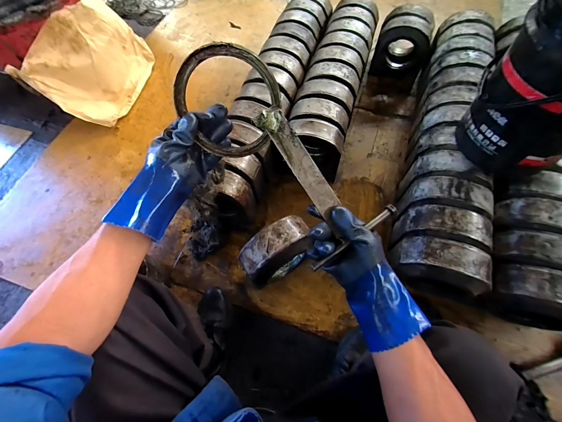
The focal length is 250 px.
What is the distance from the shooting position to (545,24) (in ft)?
1.570

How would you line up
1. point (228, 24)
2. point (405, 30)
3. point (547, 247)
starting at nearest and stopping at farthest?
1. point (547, 247)
2. point (405, 30)
3. point (228, 24)

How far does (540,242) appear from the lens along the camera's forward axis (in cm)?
64.4

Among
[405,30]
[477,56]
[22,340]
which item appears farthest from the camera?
[405,30]

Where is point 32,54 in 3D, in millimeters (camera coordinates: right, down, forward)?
(-1077, -679, 1077)

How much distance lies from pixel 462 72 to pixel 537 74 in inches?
20.24

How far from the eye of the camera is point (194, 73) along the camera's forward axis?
1409 mm

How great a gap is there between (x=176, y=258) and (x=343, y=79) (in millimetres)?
925

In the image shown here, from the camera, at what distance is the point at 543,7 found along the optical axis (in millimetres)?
496

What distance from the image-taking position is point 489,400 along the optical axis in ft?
1.077

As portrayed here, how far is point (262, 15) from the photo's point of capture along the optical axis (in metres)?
1.664

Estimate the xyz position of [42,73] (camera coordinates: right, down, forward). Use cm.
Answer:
(-107.2, -62.1, 111.8)

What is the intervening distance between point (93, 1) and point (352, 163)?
1420mm

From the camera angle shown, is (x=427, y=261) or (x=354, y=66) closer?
(x=427, y=261)

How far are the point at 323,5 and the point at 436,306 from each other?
142.7 cm

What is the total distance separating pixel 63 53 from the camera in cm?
112.8

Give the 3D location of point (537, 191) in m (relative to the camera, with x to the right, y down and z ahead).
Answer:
(0.734, -0.056, 0.710)

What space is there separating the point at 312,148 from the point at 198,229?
0.548 m

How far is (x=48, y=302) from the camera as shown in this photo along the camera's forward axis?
29.6 centimetres

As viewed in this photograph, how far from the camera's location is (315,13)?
1196mm

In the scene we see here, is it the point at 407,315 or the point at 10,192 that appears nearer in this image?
the point at 407,315

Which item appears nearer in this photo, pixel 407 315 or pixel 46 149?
pixel 407 315

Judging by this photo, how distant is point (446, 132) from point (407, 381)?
79.2 cm
